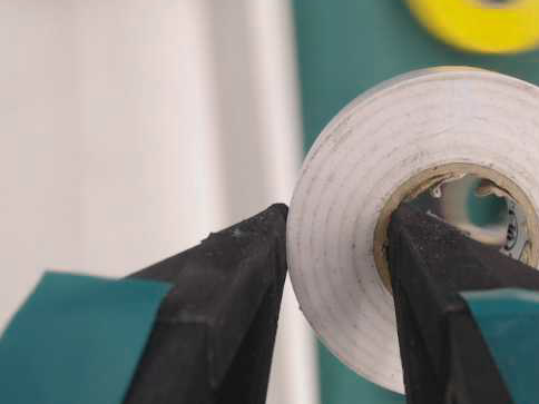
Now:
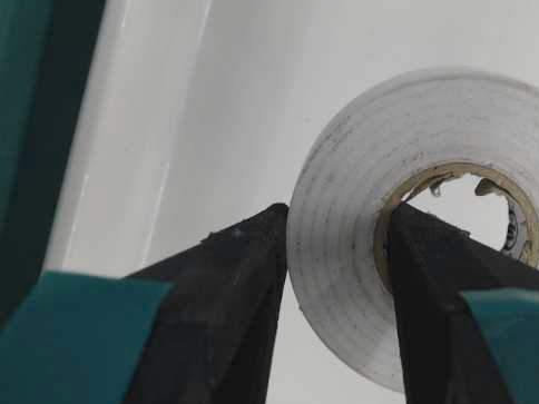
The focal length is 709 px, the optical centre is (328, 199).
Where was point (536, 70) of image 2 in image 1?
[157, 94]
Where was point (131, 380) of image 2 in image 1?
on the gripper
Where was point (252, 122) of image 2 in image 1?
out of view
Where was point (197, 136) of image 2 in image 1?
out of view
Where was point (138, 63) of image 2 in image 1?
out of view
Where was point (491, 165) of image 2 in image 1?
moved
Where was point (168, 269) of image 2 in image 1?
on the gripper
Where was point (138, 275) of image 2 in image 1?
on the gripper
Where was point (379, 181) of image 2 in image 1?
moved
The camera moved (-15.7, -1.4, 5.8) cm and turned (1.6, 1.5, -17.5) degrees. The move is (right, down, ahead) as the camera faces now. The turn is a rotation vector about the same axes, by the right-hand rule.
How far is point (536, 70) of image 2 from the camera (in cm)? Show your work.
Match in image 1: (157, 94)
Lens distortion: small
Corrected for the turn = (157, 94) rotated by (-1.6, -1.5, 17.5) degrees = (175, 64)
Parallax in x = 175 - 536 = -361 px
Pixels from centre = 175 - 328 = -153 px
Depth = (focal length · move right - pixels from centre · move ahead) / parallax = (709 · (-15.7) - (-153) · 5.8) / (-361) = (-11131.3 - (-887.4)) / (-361) = -10243.9 / (-361) = 28.4 cm
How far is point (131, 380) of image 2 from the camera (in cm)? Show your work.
Match in image 1: it moves with the camera, so can't triangulate
Depth ≈ 7.8 cm
